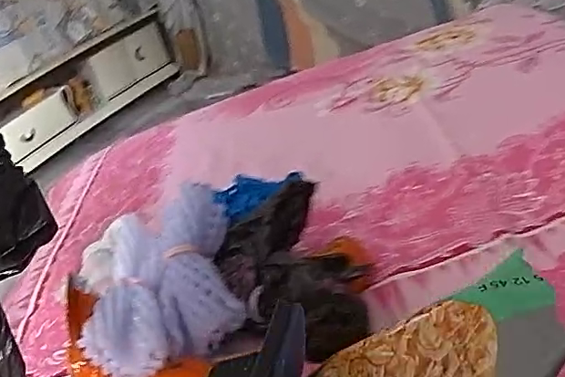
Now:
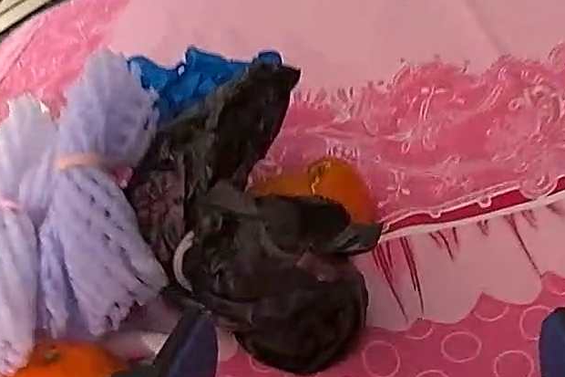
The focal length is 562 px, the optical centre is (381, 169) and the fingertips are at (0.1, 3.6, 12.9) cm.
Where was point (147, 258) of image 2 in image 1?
[235, 301]
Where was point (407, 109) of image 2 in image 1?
[394, 203]
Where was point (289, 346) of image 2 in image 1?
[322, 342]
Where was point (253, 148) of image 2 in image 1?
[292, 235]
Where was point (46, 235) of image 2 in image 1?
[165, 296]
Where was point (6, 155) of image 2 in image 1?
[127, 253]
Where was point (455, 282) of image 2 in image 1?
[424, 302]
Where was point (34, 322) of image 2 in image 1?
[165, 344]
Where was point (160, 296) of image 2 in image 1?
[243, 326]
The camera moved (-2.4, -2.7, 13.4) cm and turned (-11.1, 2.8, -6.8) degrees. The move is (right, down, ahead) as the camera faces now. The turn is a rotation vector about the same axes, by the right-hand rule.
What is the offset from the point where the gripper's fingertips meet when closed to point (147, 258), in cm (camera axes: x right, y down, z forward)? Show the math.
Same point in image 1: (235, 301)
Lens distortion: large, but it mostly cancels out here
Corrected for the turn = (235, 301) rotated by (11.1, -2.8, 6.8) degrees = (201, 172)
Shift in y = 172 - 258 = -86 px
Pixels from centre = 172 - 169 = 3 px
Depth = (focal length * move down - pixels from centre * move ahead) / shift = (562 * (-2.7) - 3 * 13.4) / (-86) = (-1517.4 - 40.2) / (-86) = -1557.6 / (-86) = 18.1 cm
Right of the camera ~ -8.1 cm
Down from the camera ~ 3.1 cm
Offset = (right, down, depth) - fingertips = (-8.1, 3.1, 18.1) - (0.1, 3.6, 12.9) = (-8.2, -0.5, 5.2) cm
Would the fingertips close on that exact spot? no
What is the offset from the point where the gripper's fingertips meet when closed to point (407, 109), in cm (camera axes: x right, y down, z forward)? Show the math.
Same point in image 1: (394, 203)
Lens distortion: small
Corrected for the turn = (394, 203) rotated by (11.1, -2.8, 6.8) degrees = (369, 94)
Shift in x = 369 - 407 = -38 px
Pixels from centre = 369 - 381 = -12 px
Depth = (focal length * move right - pixels from centre * move ahead) / shift = (562 * (-2.4) - (-12) * 13.4) / (-38) = (-1348.8 - (-160.8)) / (-38) = -1188 / (-38) = 31.3 cm
Right of the camera = (x - centre x) * depth / focal length = (407 - 381) * 31.3 / 562 = 1.4 cm
Down from the camera = (y - centre y) * depth / focal length = (109 - 169) * 31.3 / 562 = -3.3 cm
Offset = (right, down, depth) - fingertips = (1.4, -3.3, 31.3) - (0.1, 3.6, 12.9) = (1.3, -6.9, 18.4) cm
Would the fingertips close on that exact spot? no
